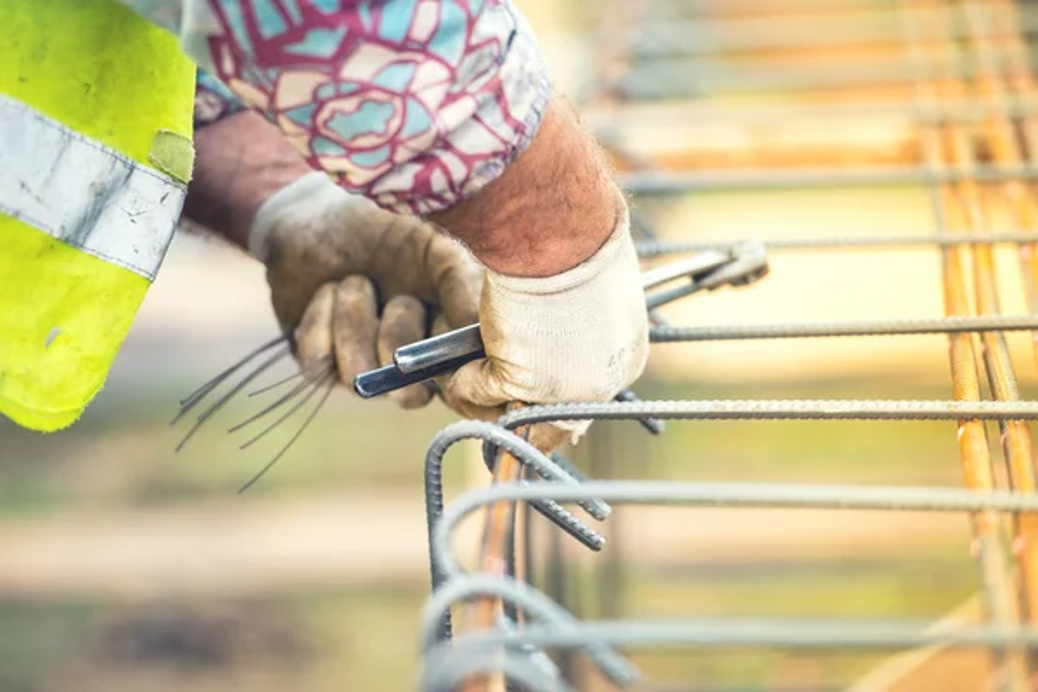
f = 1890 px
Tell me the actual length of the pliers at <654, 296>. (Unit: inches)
9.5 inches.
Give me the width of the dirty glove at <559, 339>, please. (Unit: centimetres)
11.4 centimetres.
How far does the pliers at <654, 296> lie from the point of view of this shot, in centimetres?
107.0 centimetres.
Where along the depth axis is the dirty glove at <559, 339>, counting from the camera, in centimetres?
95.6 centimetres.
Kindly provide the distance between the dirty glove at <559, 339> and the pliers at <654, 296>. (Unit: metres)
0.130 metres.
